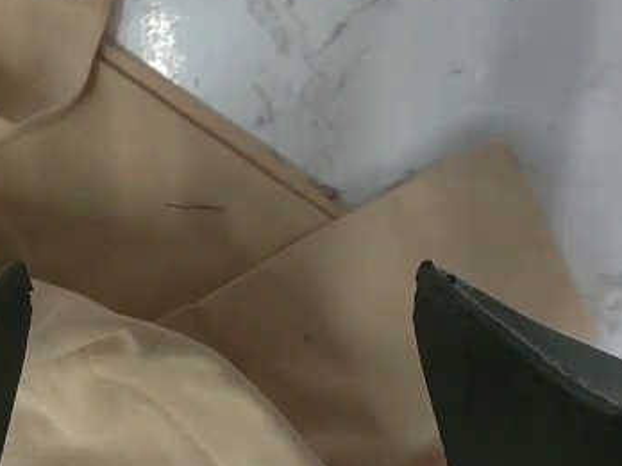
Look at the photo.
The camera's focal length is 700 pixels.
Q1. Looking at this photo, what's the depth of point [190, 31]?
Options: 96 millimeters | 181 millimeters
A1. 181 millimeters

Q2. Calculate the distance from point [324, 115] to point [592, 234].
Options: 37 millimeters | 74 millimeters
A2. 74 millimeters

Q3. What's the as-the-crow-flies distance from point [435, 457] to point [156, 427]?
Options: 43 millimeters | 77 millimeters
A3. 77 millimeters

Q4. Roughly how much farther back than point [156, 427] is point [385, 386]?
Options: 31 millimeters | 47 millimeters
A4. 31 millimeters

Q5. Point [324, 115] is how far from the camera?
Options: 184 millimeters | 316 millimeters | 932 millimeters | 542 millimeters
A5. 184 millimeters

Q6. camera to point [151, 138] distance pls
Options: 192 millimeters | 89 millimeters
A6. 192 millimeters

